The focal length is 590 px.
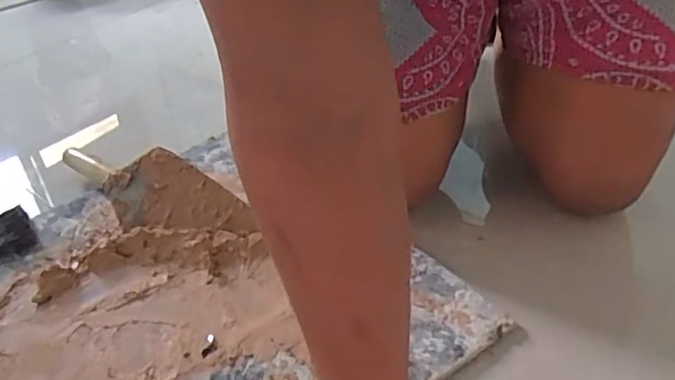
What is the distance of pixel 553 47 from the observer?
21.55 inches

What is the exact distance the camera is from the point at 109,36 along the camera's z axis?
5.160 ft

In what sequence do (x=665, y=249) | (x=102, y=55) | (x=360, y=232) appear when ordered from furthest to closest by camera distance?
(x=102, y=55) > (x=665, y=249) > (x=360, y=232)

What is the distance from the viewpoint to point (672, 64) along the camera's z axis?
1.690 ft

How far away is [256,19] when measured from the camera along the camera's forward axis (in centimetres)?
23.0

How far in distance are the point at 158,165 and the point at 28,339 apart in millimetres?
209

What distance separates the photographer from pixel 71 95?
6.054 ft

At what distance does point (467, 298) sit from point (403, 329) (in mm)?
197

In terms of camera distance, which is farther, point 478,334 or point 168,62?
point 168,62

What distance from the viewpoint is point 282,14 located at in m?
0.232

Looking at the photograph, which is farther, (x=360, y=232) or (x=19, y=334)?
(x=19, y=334)

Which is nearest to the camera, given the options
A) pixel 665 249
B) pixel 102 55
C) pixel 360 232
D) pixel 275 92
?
pixel 275 92

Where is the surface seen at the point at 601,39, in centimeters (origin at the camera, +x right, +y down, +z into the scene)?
(21.6, -12.6, 52.0)

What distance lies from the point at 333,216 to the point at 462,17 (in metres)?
0.316

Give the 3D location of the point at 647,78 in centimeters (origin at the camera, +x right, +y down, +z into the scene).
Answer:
(24.9, -9.2, 51.6)

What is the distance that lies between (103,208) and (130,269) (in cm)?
11.5

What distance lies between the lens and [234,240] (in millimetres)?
590

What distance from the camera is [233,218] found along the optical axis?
604mm

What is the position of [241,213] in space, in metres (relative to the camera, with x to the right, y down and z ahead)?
(-0.100, 0.024, 0.607)

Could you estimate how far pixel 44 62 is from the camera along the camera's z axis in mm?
1643

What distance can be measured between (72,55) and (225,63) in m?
1.387

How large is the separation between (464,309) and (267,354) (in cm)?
17.1

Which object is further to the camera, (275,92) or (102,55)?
(102,55)
